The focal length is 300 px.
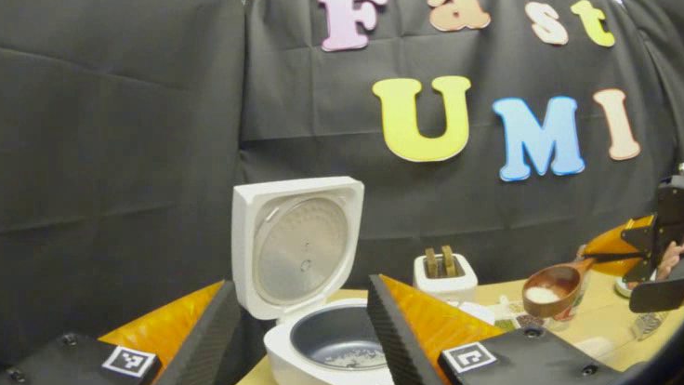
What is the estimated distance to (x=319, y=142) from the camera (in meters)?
1.062

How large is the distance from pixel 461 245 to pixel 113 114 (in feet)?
3.870

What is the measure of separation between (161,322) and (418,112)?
1.035 meters

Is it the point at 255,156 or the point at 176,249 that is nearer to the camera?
the point at 176,249

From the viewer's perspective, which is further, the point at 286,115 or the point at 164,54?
the point at 286,115

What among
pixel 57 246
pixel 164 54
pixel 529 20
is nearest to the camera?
pixel 57 246

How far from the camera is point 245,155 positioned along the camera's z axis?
112.5 centimetres

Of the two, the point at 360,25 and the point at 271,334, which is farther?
the point at 360,25

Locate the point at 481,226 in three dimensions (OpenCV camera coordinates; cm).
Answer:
(49.6, 14.9, 96.8)

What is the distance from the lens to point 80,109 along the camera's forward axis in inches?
18.69

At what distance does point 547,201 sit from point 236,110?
4.232 ft

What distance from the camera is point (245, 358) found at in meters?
1.035

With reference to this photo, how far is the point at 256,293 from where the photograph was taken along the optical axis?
42.3 cm

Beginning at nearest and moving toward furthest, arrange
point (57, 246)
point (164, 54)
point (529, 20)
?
1. point (57, 246)
2. point (164, 54)
3. point (529, 20)

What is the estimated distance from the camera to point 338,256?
567 mm

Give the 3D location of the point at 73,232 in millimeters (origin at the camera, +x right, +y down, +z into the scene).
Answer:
(-608, 136, 476)

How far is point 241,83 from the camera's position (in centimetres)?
114.3

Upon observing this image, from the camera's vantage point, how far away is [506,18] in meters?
0.882

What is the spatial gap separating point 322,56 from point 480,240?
99.3 centimetres

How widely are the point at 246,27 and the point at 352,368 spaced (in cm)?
146.0

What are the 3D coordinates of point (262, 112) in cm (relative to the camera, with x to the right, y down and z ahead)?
(-31.3, -36.0, 110.3)

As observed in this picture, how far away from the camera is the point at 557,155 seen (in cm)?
87.4

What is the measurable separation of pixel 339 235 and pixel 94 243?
0.597 meters
